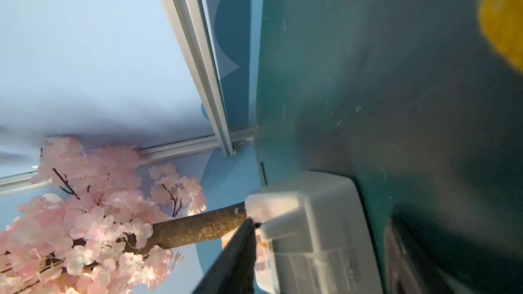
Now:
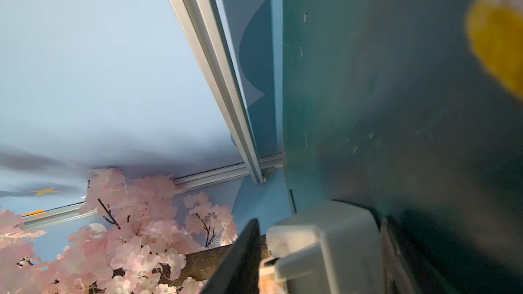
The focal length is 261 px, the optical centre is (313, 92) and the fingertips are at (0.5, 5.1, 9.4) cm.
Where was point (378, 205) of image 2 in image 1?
[359, 173]
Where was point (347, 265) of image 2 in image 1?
[330, 225]
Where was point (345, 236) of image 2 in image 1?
[328, 201]
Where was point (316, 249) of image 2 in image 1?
[300, 212]
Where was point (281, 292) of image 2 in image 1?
[266, 251]
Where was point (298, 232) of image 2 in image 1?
[280, 199]
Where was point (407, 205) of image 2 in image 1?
[390, 173]
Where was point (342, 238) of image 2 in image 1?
[325, 202]
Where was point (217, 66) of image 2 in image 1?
[192, 34]
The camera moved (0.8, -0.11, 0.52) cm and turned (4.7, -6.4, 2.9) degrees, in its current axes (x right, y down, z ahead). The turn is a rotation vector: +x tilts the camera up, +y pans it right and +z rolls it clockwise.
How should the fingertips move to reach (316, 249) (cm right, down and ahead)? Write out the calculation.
In image 1: (300, 212)
Lens distortion: small
Corrected for the turn = (300, 212) rotated by (-4.7, 6.4, -2.9) degrees = (336, 239)
Disparity in x = 336 - 316 = 20 px
Pixels from centre = 336 - 313 = 23 px
Depth = (focal length × move right - pixels from centre × move ahead) / disparity = (261 × 0.8 - 23 × 0.52) / 20 = (208.8 - 11.96) / 20 = 196.84 / 20 = 9.8 cm
Right of the camera ≈ 0.1 cm
Down from the camera ≈ 5.5 cm
Offset = (right, down, depth) - fingertips = (0.1, 5.5, 9.8) - (0.5, 5.1, 9.4) = (-0.4, 0.4, 0.4) cm
Between the fingers? yes
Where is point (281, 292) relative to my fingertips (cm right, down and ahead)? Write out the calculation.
In image 1: (266, 251)
Lens distortion: small
Corrected for the turn = (266, 251) rotated by (-4.7, 6.4, -2.9) degrees = (303, 281)
Disparity in x = 303 - 281 = 22 px
Pixels from centre = 303 - 313 = -10 px
Depth = (focal length × move right - pixels from centre × move ahead) / disparity = (261 × 0.8 - (-10) × 0.52) / 22 = (208.8 - (-5.2)) / 22 = 214 / 22 = 9.7 cm
Right of the camera ≈ -1.2 cm
Down from the camera ≈ 7.0 cm
Offset = (right, down, depth) - fingertips = (-1.2, 7.0, 9.7) - (0.5, 5.1, 9.4) = (-1.7, 1.9, 0.3) cm
Between the fingers? no
